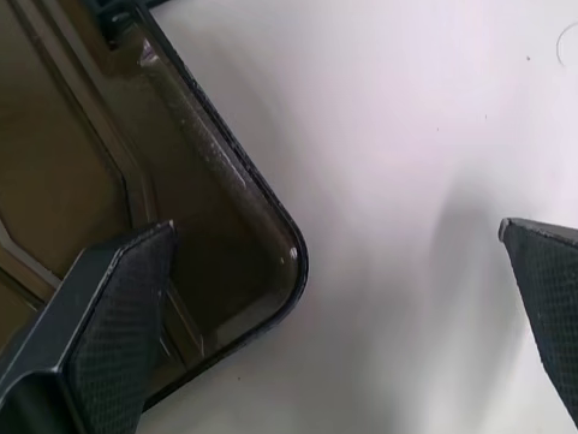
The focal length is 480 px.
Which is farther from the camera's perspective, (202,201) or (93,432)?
(202,201)

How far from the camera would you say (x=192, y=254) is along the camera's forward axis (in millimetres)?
100

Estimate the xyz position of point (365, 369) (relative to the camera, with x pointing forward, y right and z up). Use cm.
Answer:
(10.3, 1.6, -3.3)

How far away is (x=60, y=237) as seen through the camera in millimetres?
100

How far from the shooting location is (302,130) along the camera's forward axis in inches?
4.63

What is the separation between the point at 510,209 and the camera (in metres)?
0.117

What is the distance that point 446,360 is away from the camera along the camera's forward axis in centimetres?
10.6

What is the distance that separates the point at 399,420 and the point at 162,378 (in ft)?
0.166

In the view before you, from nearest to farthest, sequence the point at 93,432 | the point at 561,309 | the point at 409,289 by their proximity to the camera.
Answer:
the point at 93,432
the point at 561,309
the point at 409,289

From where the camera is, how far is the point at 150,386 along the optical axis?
0.095 meters

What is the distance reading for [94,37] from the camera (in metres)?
0.118

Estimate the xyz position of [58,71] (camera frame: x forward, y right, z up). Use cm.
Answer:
(11.4, -5.7, 3.6)

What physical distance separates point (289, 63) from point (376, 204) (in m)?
0.044

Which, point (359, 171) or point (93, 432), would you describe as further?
point (359, 171)

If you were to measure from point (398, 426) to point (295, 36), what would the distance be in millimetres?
99

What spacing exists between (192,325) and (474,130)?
0.276 feet

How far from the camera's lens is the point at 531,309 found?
93mm

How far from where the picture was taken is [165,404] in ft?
0.311

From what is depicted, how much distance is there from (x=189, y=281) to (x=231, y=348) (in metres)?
0.016

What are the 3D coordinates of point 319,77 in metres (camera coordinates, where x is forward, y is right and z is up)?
(0.125, 0.008, 0.037)

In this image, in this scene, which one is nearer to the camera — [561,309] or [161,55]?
[561,309]

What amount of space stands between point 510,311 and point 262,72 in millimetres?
83

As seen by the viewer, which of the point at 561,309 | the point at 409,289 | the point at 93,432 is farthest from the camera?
the point at 409,289
